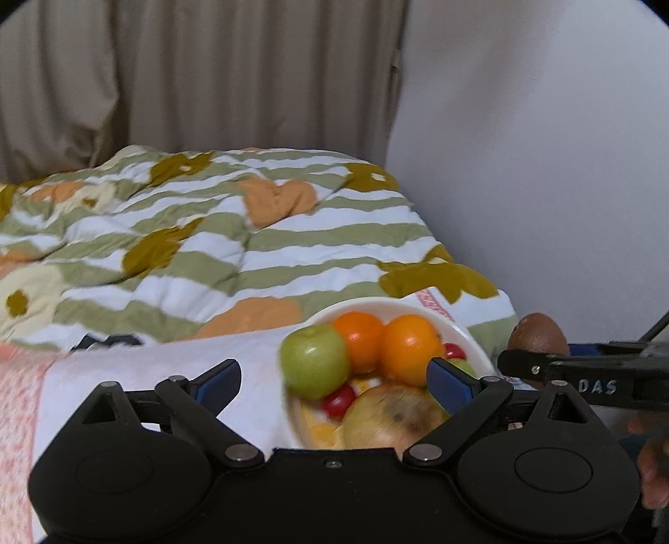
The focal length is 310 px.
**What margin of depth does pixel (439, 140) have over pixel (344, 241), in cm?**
Estimated 16.8 cm.

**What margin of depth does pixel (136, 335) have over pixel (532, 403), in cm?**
Estimated 33.6 cm.

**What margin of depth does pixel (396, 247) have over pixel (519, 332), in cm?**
Estimated 54.2 cm.

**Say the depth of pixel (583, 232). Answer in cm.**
Pixel (583, 232) sits about 50.6 cm away.

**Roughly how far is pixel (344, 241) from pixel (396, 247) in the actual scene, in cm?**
Around 12.5 cm, point to point.

